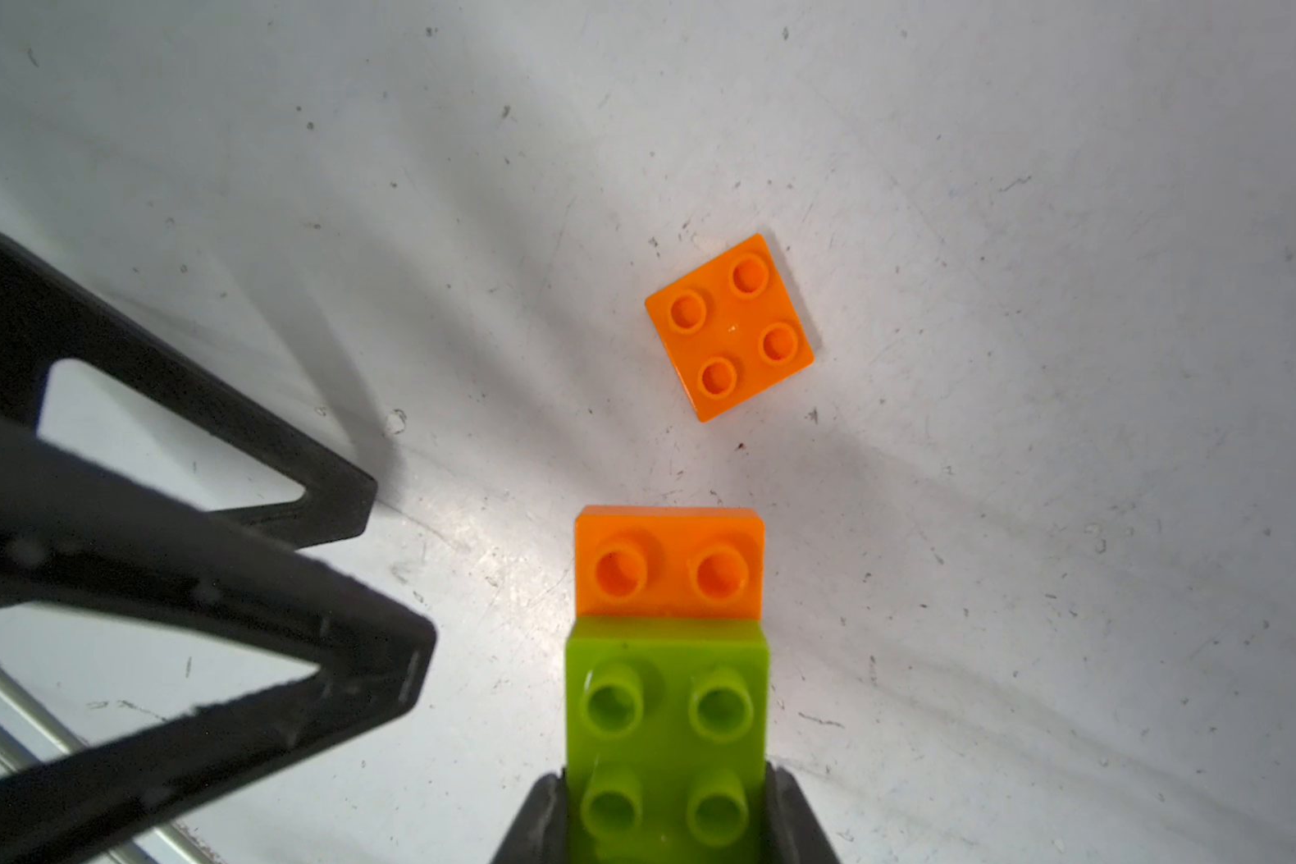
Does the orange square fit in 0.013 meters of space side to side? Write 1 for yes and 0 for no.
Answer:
0
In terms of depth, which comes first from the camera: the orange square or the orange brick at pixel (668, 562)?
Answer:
the orange brick
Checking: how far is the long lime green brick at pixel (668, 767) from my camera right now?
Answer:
0.084 meters
